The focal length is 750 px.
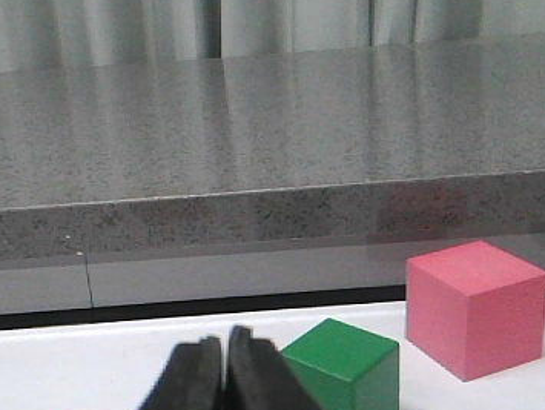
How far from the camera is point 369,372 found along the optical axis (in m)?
0.40

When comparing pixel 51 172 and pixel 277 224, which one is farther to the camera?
pixel 51 172

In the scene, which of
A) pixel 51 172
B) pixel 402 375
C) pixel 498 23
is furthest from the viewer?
pixel 498 23

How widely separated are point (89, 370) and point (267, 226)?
15.8 centimetres

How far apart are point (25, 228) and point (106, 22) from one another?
2.085 feet

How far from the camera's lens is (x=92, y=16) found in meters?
1.09

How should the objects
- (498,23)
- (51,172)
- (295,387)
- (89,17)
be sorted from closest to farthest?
(295,387)
(51,172)
(89,17)
(498,23)

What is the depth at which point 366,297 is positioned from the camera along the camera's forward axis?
1.863 feet

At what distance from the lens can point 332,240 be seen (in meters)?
0.55

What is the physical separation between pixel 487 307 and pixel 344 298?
0.14 metres

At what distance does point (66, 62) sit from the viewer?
1.14 meters

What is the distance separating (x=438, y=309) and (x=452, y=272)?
2.4cm

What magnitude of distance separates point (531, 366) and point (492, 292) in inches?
2.51

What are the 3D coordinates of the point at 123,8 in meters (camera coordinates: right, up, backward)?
(-0.220, 0.290, -1.104)

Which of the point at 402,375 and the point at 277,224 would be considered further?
the point at 277,224

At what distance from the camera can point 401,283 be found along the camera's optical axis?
564 millimetres

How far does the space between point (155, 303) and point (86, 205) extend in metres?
0.09

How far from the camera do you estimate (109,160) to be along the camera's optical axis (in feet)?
2.06

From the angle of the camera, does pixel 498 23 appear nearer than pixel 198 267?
No

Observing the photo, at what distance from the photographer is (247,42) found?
1128 mm

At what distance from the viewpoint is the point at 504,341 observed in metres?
0.47

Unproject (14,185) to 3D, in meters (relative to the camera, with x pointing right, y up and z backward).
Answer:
(-0.202, 0.016, -0.579)

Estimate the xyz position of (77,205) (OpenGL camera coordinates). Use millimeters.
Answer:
(-138, 0, -525)
